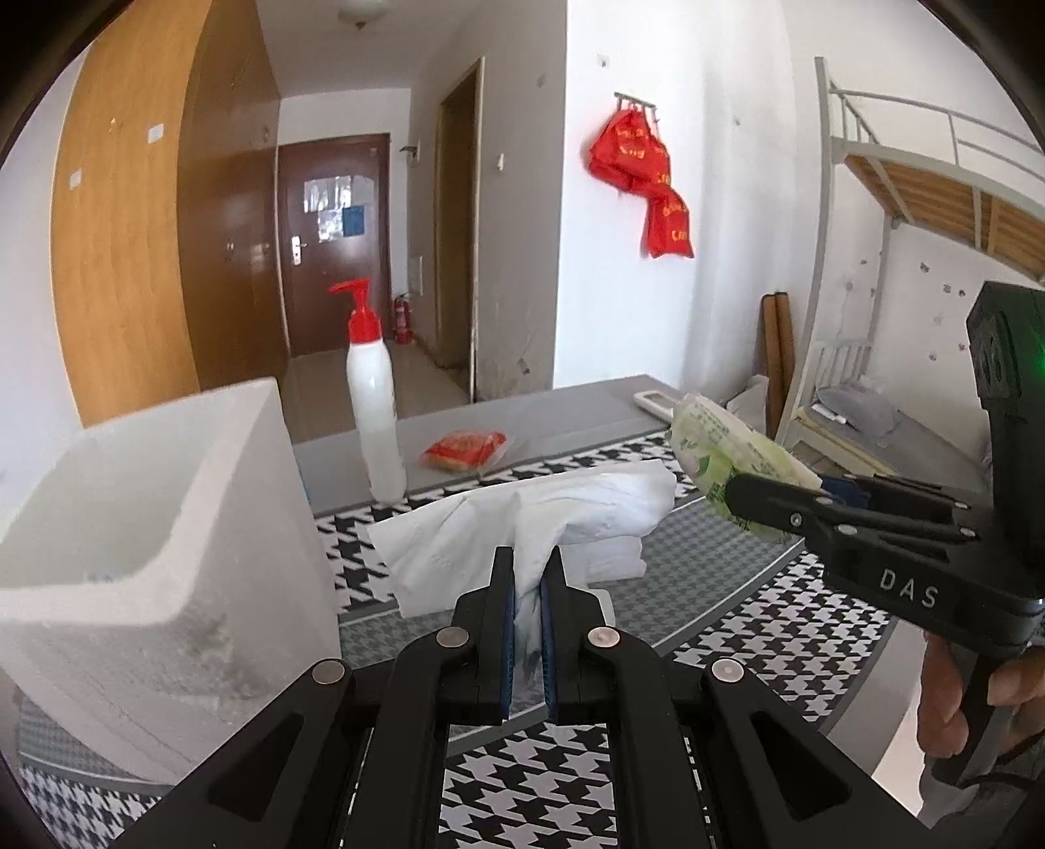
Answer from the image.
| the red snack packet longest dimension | 84 millimeters |
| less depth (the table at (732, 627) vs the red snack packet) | The table |
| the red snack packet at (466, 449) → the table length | 294 millimeters |
